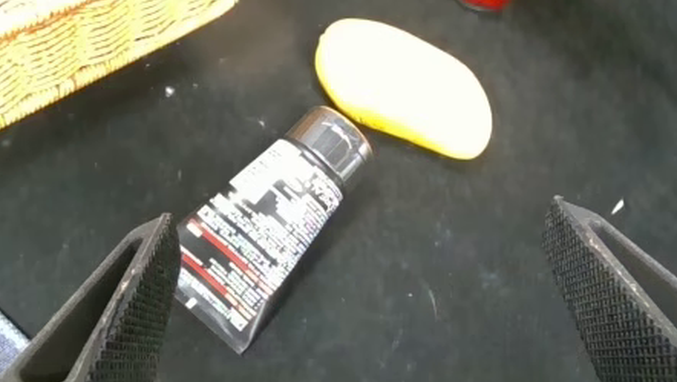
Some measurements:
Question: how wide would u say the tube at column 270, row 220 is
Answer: 0.053 m

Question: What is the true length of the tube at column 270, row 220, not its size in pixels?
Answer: 0.129 m

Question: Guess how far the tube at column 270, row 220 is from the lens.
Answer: 0.257 m

